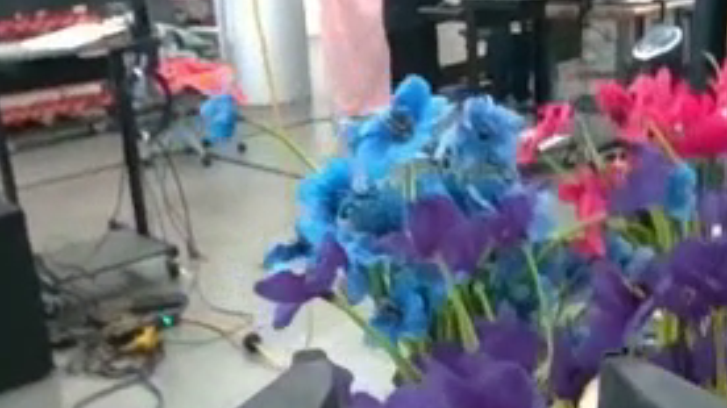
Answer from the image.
Next: the surface at (233, 196) or the surface at (133, 225), which is closer to the camera? Return JSON.
=> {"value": "surface at (133, 225)"}
Calculate the distance from the surface at (48, 261) to the surface at (233, 196). (Unit: meters) No need to be exact. Return JSON.
=> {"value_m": 1.3}
If I'm looking through this camera, how far away is the surface at (119, 235)? (Unit: meters) No need to be exact. Return JSON.
=> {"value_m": 3.7}
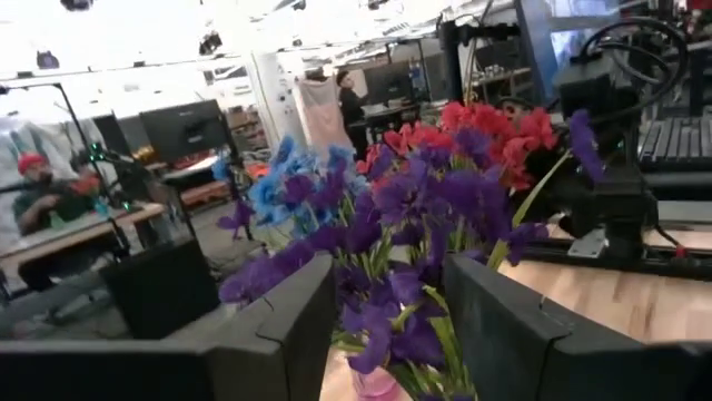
Next: the surface at (117, 17) or the surface at (692, 297), which is closer to the camera? Return JSON.
=> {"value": "surface at (692, 297)"}
Calculate the distance from the surface at (150, 338) to the surface at (279, 89). (Unit: meters) No need to be exact. Return JSON.
=> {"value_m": 4.3}
If I'm looking through this camera, how far away is the surface at (279, 89)? (Unit: meters) No need to be exact. Return JSON.
=> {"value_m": 5.7}
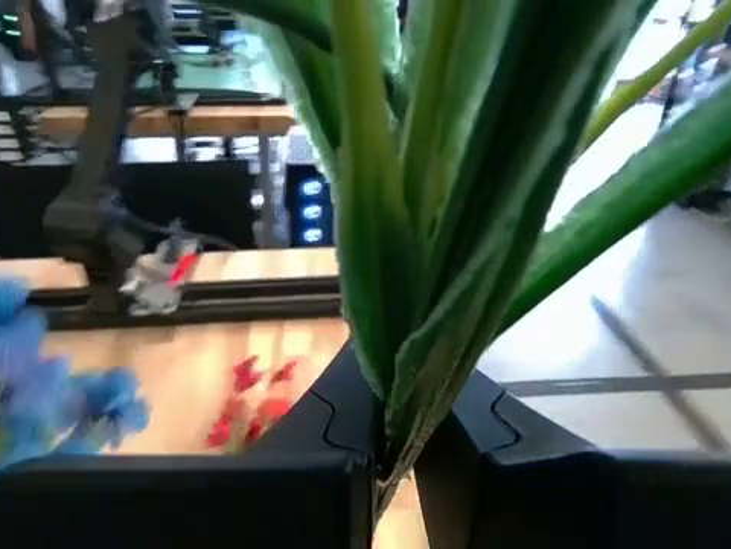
Next: the surface at (716, 285) or the surface at (221, 75), which is closer to the camera? Return JSON.
=> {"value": "surface at (221, 75)"}
Calculate the distance from the surface at (60, 177) to the surface at (81, 510). (Unit: meters) No need to be exact. Return JSON.
=> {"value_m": 1.8}
If I'm looking through this camera, how far away is the surface at (322, 351)? (Unit: meters) No need to be exact. Return JSON.
=> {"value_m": 0.6}
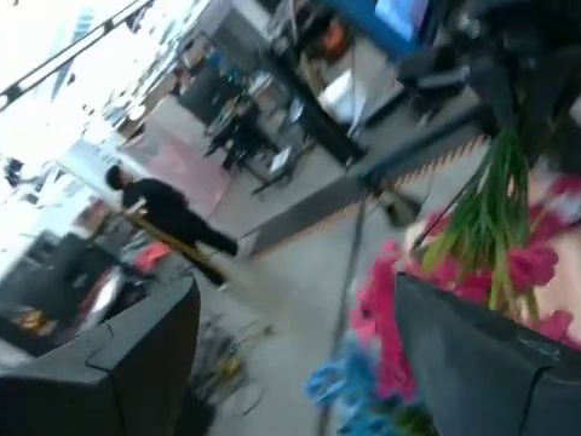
Next: the surface at (533, 105) or the surface at (137, 156), which is closer to the camera? Return JSON.
=> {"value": "surface at (533, 105)"}
Calculate the distance from the surface at (533, 105) to the surface at (47, 279). (Unit: meters) No need to be exact. Return JSON.
=> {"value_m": 3.2}
If I'm looking through this camera, how far away is the surface at (47, 279)? (Unit: meters) No need to be exact. Return JSON.
=> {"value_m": 2.7}
